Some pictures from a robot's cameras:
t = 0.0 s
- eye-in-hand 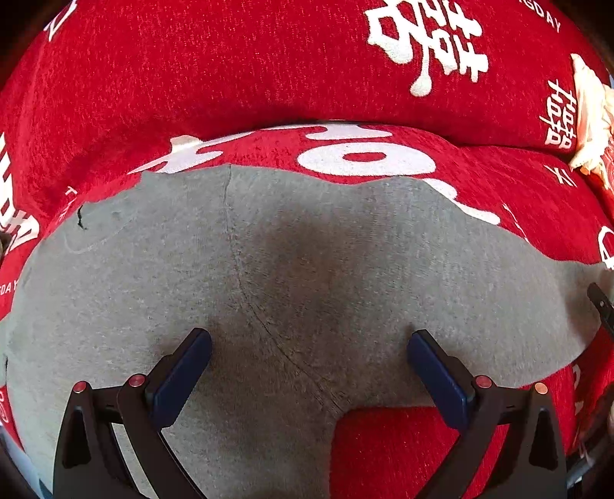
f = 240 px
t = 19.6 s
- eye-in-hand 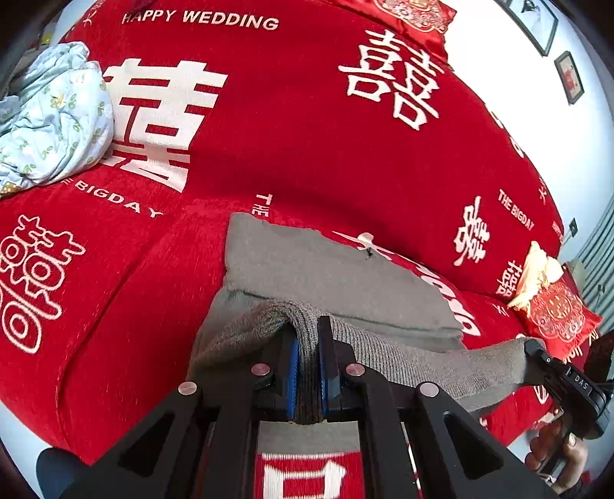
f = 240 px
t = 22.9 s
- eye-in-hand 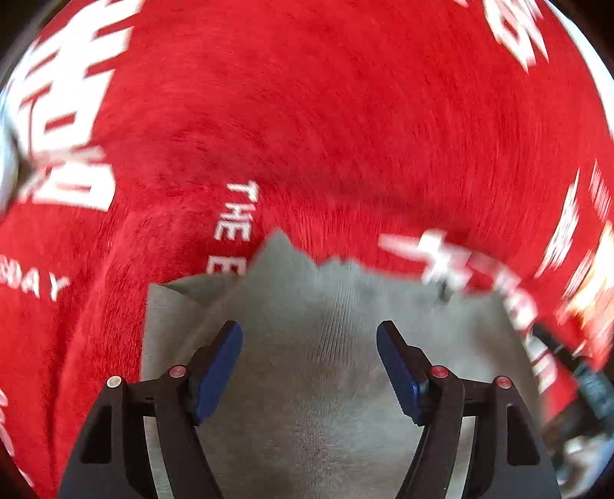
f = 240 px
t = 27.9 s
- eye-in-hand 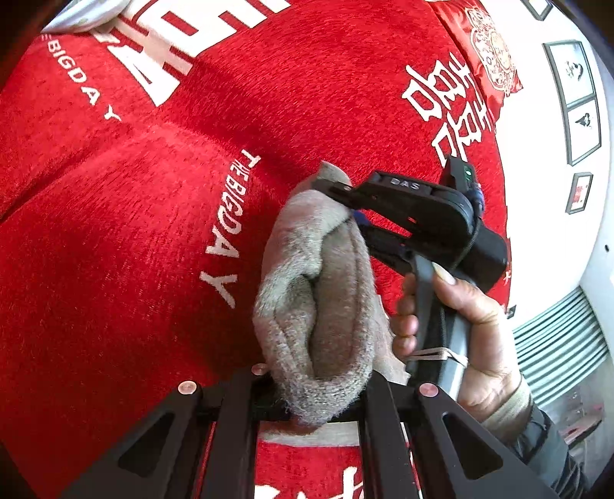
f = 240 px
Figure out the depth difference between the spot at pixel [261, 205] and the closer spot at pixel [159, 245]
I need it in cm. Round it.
17
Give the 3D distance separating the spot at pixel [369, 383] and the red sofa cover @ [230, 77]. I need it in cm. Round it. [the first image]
26
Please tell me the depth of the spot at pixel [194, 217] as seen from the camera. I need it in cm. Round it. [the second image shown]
37
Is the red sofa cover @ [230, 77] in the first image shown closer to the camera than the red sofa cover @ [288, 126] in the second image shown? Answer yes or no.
Yes
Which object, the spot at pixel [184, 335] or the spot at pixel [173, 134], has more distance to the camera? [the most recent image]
spot at pixel [173, 134]
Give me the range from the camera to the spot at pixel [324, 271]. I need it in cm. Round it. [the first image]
13
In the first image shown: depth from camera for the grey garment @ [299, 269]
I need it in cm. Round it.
13
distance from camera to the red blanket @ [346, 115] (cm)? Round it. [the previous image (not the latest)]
16
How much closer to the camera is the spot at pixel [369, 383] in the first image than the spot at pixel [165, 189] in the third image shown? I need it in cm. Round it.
13
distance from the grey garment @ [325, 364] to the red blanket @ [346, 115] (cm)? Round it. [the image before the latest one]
19
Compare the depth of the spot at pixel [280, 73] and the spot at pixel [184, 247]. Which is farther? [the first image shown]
spot at pixel [280, 73]
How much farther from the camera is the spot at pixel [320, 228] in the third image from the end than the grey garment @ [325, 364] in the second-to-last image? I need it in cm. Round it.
35
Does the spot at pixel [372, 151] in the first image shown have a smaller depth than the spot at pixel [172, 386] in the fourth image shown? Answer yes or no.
No
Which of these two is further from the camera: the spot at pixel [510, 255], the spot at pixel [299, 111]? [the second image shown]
spot at pixel [510, 255]
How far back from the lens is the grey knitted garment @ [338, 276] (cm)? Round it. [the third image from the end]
36
